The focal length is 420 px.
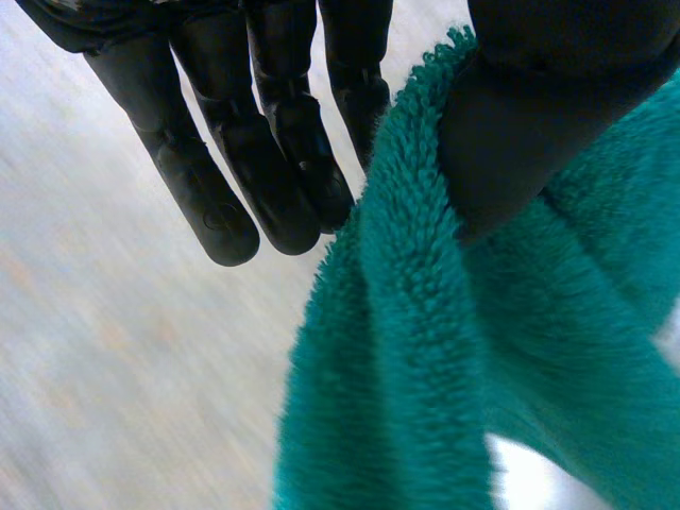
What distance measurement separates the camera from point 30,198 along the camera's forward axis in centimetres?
57.7

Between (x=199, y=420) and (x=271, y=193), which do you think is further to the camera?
(x=199, y=420)

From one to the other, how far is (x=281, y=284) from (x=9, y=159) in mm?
421

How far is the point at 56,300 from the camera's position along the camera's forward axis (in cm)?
55.2

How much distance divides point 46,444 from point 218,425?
206 mm

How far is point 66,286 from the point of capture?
1.832ft

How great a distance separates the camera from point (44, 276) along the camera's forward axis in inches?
21.89

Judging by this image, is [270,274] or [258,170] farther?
[270,274]

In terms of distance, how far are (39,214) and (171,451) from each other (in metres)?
0.371

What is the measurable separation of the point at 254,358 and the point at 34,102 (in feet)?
1.611

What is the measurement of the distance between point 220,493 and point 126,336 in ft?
0.782

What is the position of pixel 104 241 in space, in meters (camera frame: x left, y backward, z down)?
(0.331, -0.580, -0.024)

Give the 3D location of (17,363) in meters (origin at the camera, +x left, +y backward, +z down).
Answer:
(0.413, -0.527, 0.135)

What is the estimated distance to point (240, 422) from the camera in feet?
1.812

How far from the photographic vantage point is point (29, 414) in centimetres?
51.6

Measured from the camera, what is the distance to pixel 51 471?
50.6cm

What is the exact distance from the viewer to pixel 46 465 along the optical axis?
50.6 centimetres

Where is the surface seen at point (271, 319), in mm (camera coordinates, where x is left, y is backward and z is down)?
(99, -592, 86)

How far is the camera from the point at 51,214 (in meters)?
0.577

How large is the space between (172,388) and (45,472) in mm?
170

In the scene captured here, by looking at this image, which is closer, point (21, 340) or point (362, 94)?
point (362, 94)
